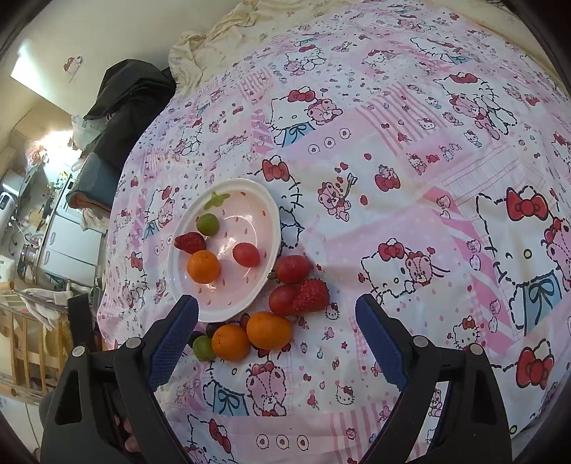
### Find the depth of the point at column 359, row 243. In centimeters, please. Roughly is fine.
20 cm.

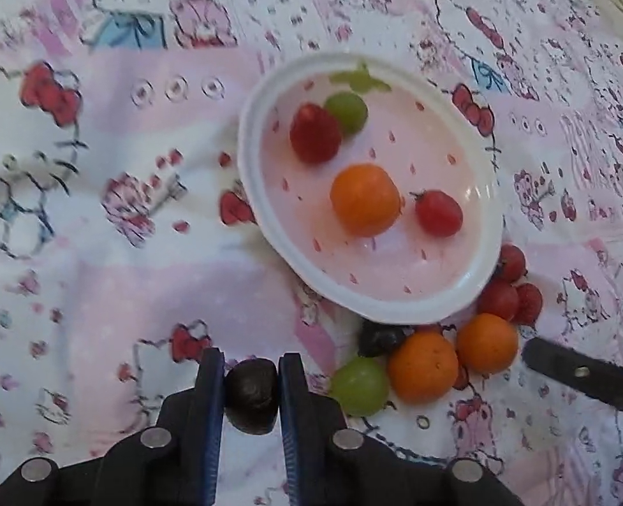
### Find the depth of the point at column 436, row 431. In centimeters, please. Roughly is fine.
22 cm.

